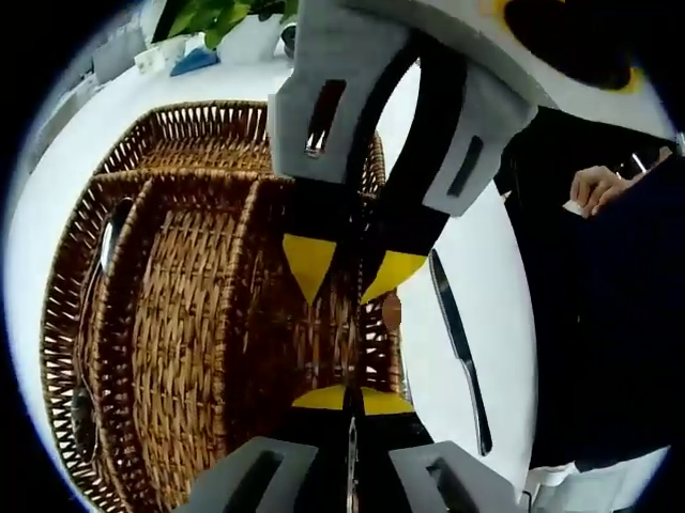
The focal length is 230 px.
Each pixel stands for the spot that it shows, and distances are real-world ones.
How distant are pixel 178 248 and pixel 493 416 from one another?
1.052ft

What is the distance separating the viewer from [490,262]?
0.796 ft

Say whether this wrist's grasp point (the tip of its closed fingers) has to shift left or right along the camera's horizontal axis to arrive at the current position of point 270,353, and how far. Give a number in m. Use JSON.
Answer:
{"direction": "left", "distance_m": 0.050}

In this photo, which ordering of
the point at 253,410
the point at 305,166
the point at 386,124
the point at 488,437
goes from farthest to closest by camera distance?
1. the point at 386,124
2. the point at 488,437
3. the point at 253,410
4. the point at 305,166

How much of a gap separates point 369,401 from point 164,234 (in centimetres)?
17.4

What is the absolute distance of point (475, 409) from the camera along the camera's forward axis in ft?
0.55

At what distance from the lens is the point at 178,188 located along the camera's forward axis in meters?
0.11

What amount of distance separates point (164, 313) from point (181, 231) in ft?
0.20

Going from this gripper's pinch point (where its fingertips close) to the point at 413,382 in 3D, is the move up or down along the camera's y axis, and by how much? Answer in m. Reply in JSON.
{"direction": "down", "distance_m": 0.030}

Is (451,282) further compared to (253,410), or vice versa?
(451,282)

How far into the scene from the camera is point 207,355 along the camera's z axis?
11.2cm

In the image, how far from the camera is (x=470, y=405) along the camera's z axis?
16.6cm

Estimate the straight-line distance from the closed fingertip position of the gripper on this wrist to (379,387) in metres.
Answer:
0.02

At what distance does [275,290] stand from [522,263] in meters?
0.34

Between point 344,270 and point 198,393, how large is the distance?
133 mm

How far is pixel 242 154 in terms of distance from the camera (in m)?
0.17

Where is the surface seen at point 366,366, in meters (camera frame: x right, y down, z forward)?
(0.007, 0.054, 0.131)

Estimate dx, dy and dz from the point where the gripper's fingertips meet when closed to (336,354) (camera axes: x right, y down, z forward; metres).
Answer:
(-0.010, -0.001, 0.017)

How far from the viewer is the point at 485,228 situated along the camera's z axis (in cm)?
26.5

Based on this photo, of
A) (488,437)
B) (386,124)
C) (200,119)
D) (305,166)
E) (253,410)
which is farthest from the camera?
(386,124)

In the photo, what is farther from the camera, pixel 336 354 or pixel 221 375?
pixel 336 354

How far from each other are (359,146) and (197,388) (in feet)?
0.50

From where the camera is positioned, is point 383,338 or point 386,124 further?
point 386,124

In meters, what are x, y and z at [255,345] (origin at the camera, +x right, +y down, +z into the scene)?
(-0.062, 0.041, 0.124)

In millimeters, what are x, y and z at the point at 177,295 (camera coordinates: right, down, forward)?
(-118, 11, 115)

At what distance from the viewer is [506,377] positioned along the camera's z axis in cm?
19.3

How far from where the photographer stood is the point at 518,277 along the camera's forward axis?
10.23 inches
